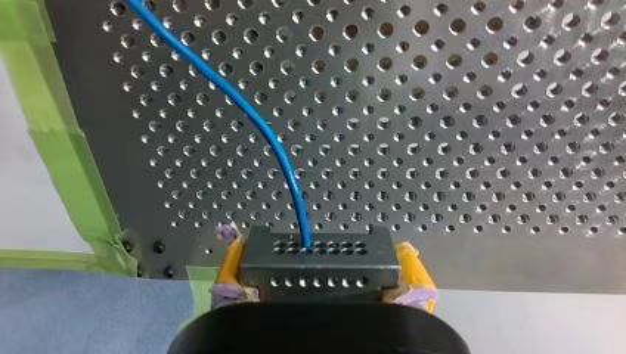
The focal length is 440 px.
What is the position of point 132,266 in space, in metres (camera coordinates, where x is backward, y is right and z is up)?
(-0.400, -0.164, -0.069)

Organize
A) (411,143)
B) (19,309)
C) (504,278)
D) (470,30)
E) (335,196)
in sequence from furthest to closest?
(19,309) → (504,278) → (335,196) → (411,143) → (470,30)

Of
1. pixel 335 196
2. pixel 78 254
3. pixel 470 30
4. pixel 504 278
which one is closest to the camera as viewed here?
pixel 470 30

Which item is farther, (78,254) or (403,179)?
(78,254)

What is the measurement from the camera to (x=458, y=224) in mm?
333

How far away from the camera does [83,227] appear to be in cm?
38.5

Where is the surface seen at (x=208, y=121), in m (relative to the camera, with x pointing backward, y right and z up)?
(-0.311, -0.074, 0.047)

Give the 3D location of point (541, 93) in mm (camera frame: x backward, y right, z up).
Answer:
(-268, 136, 58)

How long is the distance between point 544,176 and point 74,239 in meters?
0.386

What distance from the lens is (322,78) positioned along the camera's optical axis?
0.279 meters

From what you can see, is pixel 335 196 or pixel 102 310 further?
pixel 102 310

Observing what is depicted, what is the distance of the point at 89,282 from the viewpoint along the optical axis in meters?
0.528

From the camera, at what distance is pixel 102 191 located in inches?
14.03

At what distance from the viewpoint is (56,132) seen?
327 mm

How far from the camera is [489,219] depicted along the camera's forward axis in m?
0.329

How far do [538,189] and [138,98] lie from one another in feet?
0.921

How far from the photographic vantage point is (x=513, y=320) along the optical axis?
414 mm

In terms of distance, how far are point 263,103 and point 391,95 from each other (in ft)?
0.275

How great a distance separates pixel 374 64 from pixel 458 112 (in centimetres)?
6.2

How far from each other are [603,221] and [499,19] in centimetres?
17.0

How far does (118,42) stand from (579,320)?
1.455 feet

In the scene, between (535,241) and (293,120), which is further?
(535,241)

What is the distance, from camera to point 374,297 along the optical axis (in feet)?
0.402
